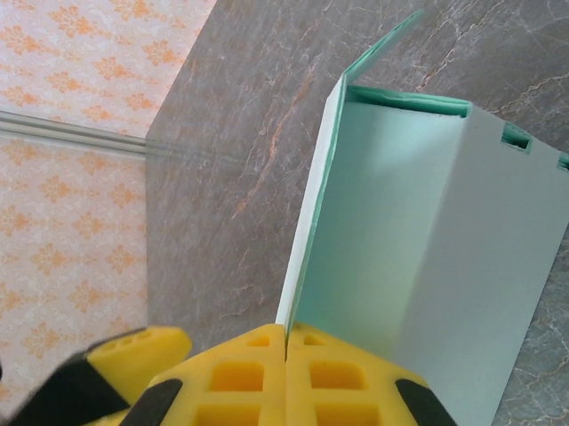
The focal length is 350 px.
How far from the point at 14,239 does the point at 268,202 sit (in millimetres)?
563

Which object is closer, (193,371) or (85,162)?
(193,371)

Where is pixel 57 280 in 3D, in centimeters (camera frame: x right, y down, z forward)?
(-42.8, 13.0, 63.8)

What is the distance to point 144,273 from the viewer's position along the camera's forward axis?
731mm

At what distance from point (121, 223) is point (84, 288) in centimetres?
15.0

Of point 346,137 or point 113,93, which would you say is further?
point 113,93

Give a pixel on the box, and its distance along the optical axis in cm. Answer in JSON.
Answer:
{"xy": [418, 240], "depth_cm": 9.0}

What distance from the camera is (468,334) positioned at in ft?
0.380

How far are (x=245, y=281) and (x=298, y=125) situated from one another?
0.530 feet

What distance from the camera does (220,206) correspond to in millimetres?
413

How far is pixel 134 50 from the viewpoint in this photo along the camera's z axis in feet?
1.818

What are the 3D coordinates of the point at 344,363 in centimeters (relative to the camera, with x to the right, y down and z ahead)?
(1.2, 3.2, 7.1)

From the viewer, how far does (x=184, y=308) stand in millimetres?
482

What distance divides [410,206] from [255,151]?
0.916 ft

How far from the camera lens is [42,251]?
0.640 m

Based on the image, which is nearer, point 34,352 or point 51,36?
point 51,36

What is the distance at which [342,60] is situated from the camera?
0.850 ft

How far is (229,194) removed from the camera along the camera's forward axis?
0.395 m
